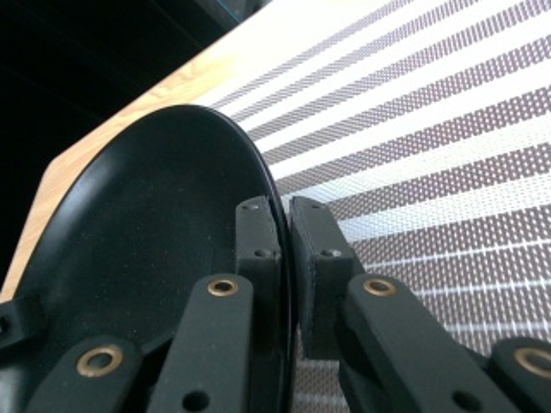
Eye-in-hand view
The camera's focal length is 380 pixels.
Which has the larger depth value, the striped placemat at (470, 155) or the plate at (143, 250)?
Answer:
plate
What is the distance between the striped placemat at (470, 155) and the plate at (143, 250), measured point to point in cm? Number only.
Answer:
16.2
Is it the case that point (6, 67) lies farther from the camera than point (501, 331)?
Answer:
yes
